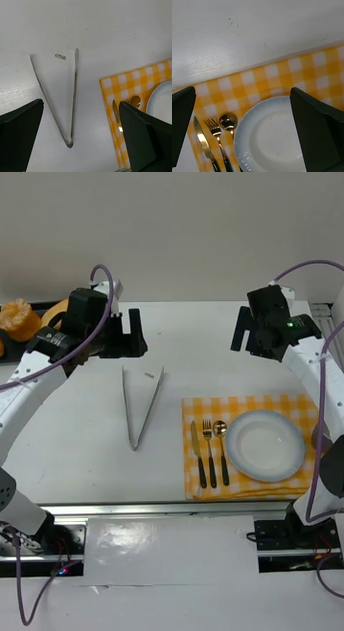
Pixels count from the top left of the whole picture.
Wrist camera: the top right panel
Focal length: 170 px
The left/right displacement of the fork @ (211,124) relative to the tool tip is 7.8 cm to the left.
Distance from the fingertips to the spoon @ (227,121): 23.2 cm.
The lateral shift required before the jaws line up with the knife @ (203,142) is 9.8 cm to the left.
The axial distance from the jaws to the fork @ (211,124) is 6.2 cm.
